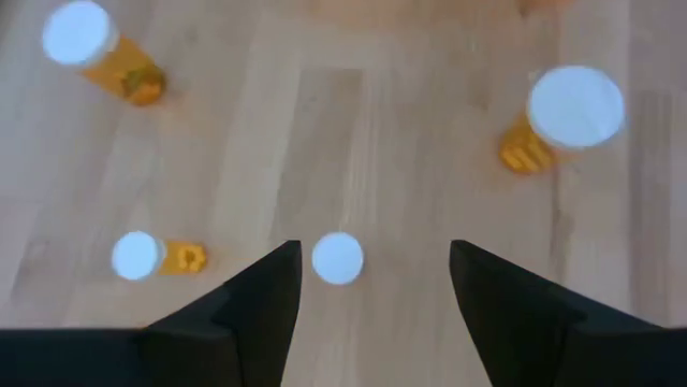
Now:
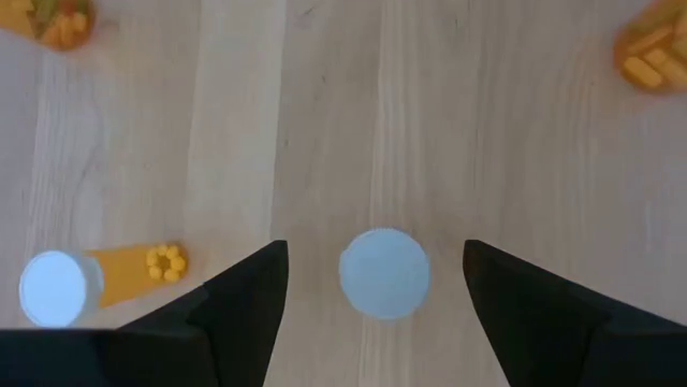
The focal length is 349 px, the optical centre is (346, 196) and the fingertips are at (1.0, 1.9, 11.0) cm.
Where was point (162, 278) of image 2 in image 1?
[187, 268]
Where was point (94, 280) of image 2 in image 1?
[161, 252]
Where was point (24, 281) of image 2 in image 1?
[116, 249]
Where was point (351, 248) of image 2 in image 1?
[318, 247]
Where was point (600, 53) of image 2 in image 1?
[490, 147]
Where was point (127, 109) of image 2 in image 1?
[178, 149]
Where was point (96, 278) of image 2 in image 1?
[162, 252]
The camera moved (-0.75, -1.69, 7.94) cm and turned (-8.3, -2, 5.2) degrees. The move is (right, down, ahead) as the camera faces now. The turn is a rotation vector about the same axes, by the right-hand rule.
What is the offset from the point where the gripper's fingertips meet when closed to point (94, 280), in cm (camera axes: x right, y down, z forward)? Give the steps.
Match in image 1: (161, 252)
Lens distortion: small
Without the rotation = (161, 252) rotated by (8.3, 2, -5.2) degrees = (182, 216)
Shift in x = 182 − 94 = 88 px
Pixels from centre = 182 − 346 = -164 px
Depth = (focal length × move right − pixels from centre × move ahead) ÷ shift = (349 × (-0.75) − (-164) × 7.94) ÷ 88 = (-261.75 − (-1302.16)) ÷ 88 = 1040.41 ÷ 88 = 11.8 cm
Right of the camera = (x − centre x) × depth ÷ focal length = (94 − 346) × 11.8 ÷ 349 = -8.5 cm
Down from the camera = (y − centre y) × depth ÷ focal length = (280 − 196) × 11.8 ÷ 349 = 2.8 cm
Offset = (right, down, depth) − fingertips = (-8.5, 2.8, 11.8) − (1.0, 1.9, 11.0) = (-9.5, 0.9, 0.8) cm
Between the fingers? no
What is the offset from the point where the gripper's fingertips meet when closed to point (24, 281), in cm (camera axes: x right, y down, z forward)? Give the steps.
Match in image 1: (116, 249)
Lens distortion: small
Without the rotation = (116, 249) rotated by (8.3, 2, -5.2) degrees = (140, 217)
Shift in x = 140 − 24 = 116 px
Pixels from centre = 140 − 346 = -206 px
Depth = (focal length × move right − pixels from centre × move ahead) ÷ shift = (349 × (-0.75) − (-206) × 7.94) ÷ 116 = (-261.75 − (-1635.64)) ÷ 116 = 1373.89 ÷ 116 = 11.8 cm
Right of the camera = (x − centre x) × depth ÷ focal length = (24 − 346) × 11.8 ÷ 349 = -10.9 cm
Down from the camera = (y − centre y) × depth ÷ focal length = (281 − 196) × 11.8 ÷ 349 = 2.9 cm
Offset = (right, down, depth) − fingertips = (-10.9, 2.9, 11.8) − (1.0, 1.9, 11.0) = (-11.9, 1.0, 0.8) cm
Between the fingers? no
